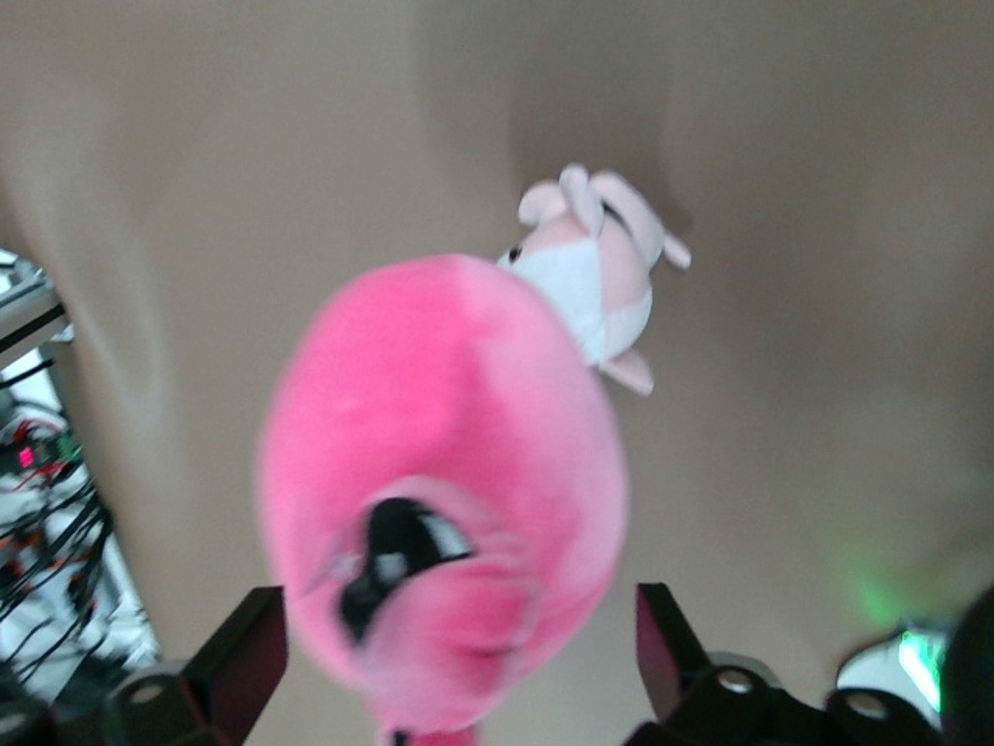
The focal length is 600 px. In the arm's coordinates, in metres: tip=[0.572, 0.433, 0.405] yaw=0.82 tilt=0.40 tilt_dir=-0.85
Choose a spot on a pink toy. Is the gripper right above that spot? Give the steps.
Pink toy: pixel (443, 481)
Where the gripper would land: (461, 587)
Error right in the image ~ -0.007 m
Error up in the image ~ 0.014 m
Image right, in the arm's axes = (cos(yaw), sin(yaw)) = (cos(0.82), sin(0.82)) = (0.682, 0.731)
Image up, in the arm's axes = (-sin(yaw), cos(yaw)) = (-0.731, 0.682)
Move = error right * image right + error up * image up = -0.007 * (0.682, 0.731) + 0.014 * (-0.731, 0.682) = (-0.015, 0.004) m
New position = tip + move = (0.572, 0.433) + (-0.015, 0.004) = (0.557, 0.437) m
Distance to move = sqrt((-0.015)**2 + 0.004**2) = 0.016 m
Lined up (within 0.02 m)? 0.016 < 0.02, so yes
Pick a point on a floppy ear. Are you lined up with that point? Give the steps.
Floppy ear: pixel (584, 202)
Where the gripper would land: (461, 587)
Error right in the image ~ 0.057 m
Error up in the image ~ 0.040 m
Image right, in the arm's axes = (cos(yaw), sin(yaw)) = (cos(0.82), sin(0.82)) = (0.682, 0.731)
Image up, in the arm's axes = (-sin(yaw), cos(yaw)) = (-0.731, 0.682)
Move = error right * image right + error up * image up = 0.057 * (0.682, 0.731) + 0.040 * (-0.731, 0.682) = (0.010, 0.069) m
New position = tip + move = (0.572, 0.433) + (0.010, 0.069) = (0.582, 0.502) m
Distance to move = sqrt(0.010**2 + 0.069**2) = 0.070 m
Lined up (within 0.02 m)? 0.070 >= 0.02, so no
